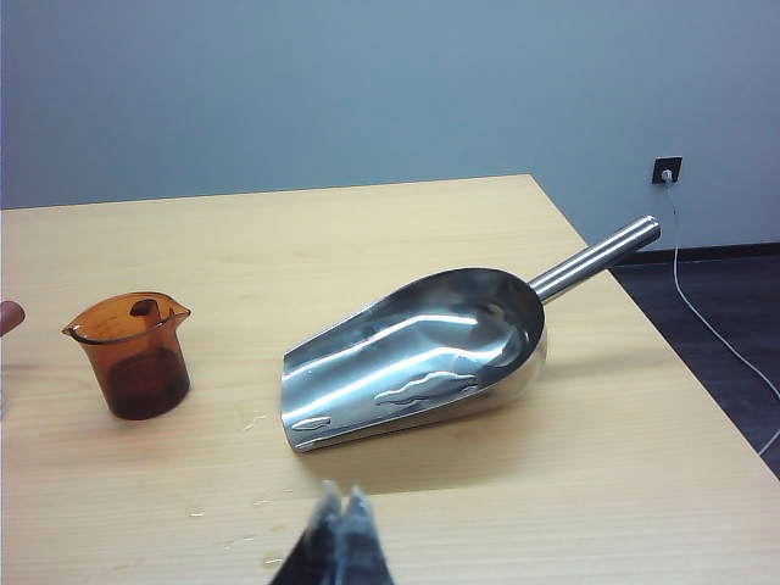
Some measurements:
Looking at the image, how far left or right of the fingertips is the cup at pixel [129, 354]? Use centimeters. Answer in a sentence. The lateral move that lines the hand up with the cup at pixel [129, 354] is 15.2 centimeters left.
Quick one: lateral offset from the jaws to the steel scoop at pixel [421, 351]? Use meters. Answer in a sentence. I need to move sideways to line up with the steel scoop at pixel [421, 351], and the move is 0.020 meters right.
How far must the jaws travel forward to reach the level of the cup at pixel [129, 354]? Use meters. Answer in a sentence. The axial distance from the jaws to the cup at pixel [129, 354] is 0.194 meters.
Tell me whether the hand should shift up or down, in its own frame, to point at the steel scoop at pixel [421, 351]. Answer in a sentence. In the gripper's frame, pointing straight at the steel scoop at pixel [421, 351] requires the gripper to move down.
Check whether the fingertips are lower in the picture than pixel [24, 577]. No.
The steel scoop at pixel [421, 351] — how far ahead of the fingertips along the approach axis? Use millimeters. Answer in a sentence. The steel scoop at pixel [421, 351] lies ahead of the gripper tips, along the gripper axis, by 223 millimeters.
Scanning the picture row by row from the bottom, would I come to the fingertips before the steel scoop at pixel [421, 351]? Yes.
